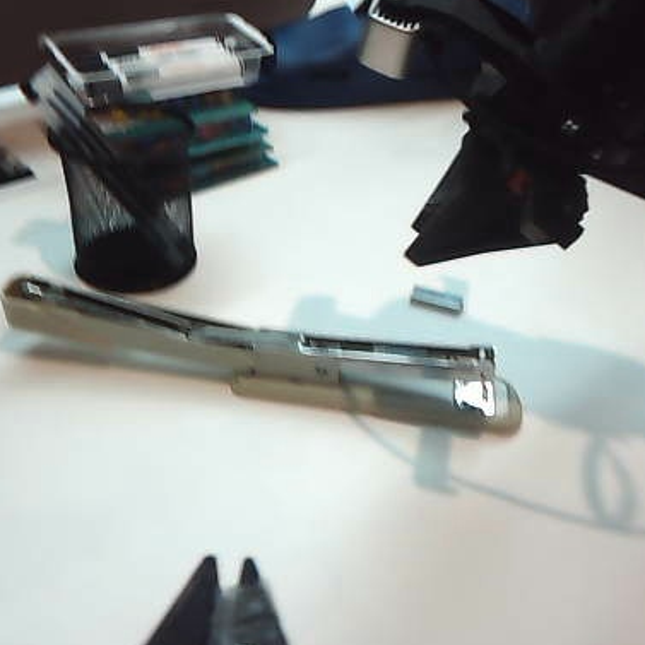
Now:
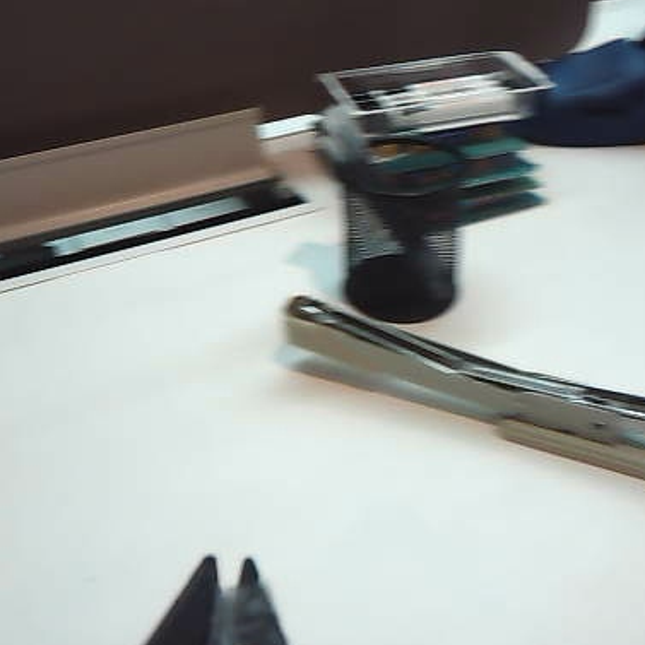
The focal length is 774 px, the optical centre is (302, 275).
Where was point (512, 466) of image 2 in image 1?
[247, 421]
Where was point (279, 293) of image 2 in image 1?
[4, 275]
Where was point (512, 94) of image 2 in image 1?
[239, 60]
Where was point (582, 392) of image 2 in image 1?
[305, 342]
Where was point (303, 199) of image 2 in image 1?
[29, 173]
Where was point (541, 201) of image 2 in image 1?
[271, 164]
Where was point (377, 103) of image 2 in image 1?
[104, 68]
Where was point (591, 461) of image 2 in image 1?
[318, 405]
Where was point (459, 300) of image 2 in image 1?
[194, 266]
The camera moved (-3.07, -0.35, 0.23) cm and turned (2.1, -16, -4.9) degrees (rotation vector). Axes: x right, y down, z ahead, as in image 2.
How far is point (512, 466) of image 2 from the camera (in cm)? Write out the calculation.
Same point in image 1: (247, 421)
Lens distortion: small
With the camera's turn undone = (247, 421) rotated by (-2.1, 16, 4.9) degrees = (452, 458)
Disparity in x = 452 - 512 = -60 px
Pixels from centre = 452 - 302 = 150 px
Depth = (focal length × move right - pixels from centre × move ahead) / disparity = (774 × (-3.07) - 150 × 0.23) / (-60) = (-2376.18 - 34.5) / (-60) = -2410.68 / (-60) = 40.2 cm
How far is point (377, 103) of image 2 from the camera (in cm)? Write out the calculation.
Same point in image 1: (104, 68)
Lens distortion: small
With the camera's turn undone = (104, 68) rotated by (-2.1, 16, 4.9) degrees = (341, 97)
Disparity in x = 341 - 377 = -36 px
Pixels from centre = 341 - 302 = 39 px
Depth = (focal length × move right - pixels from centre × move ahead) / disparity = (774 × (-3.07) - 39 × 0.23) / (-36) = (-2376.18 - 8.97) / (-36) = -2385.15 / (-36) = 66.3 cm
